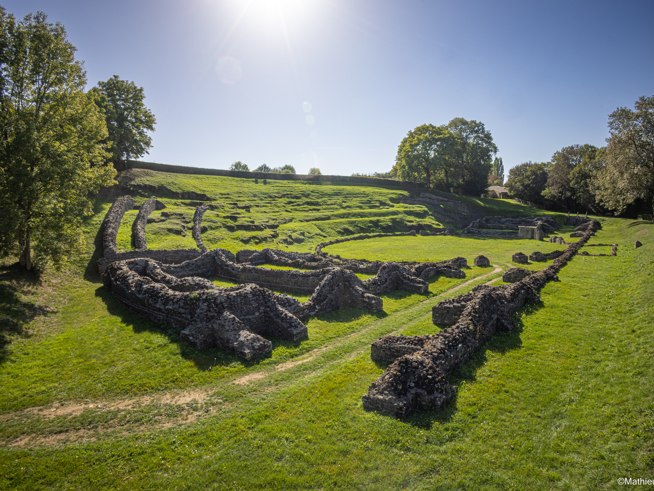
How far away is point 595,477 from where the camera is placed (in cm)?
649

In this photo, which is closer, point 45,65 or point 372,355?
point 372,355

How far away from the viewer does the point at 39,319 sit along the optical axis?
1730 cm

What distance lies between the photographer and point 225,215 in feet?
166

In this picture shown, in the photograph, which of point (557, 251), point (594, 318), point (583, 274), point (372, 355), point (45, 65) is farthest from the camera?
point (557, 251)

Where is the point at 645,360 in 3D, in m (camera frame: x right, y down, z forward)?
(11.22, 4.04, 10.88)

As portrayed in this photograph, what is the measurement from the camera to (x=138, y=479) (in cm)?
738

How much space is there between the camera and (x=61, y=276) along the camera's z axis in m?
23.5

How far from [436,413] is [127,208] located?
46.4m

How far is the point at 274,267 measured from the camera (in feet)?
98.9

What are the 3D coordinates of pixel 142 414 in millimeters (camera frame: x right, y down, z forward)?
(-5671, 5199, 10069)

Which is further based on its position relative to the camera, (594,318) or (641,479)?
(594,318)

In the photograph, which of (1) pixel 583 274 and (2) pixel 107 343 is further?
(1) pixel 583 274

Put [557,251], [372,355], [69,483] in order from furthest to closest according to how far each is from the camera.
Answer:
[557,251] → [372,355] → [69,483]

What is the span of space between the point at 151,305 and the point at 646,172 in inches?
2443

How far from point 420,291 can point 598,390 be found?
12769 millimetres

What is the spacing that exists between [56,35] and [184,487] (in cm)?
2709

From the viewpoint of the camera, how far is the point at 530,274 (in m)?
23.8

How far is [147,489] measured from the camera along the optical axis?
7091mm

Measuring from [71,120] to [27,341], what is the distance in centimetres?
1513

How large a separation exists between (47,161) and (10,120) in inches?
106

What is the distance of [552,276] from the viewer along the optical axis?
931 inches

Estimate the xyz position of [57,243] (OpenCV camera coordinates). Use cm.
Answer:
(-1659, -15, 2032)
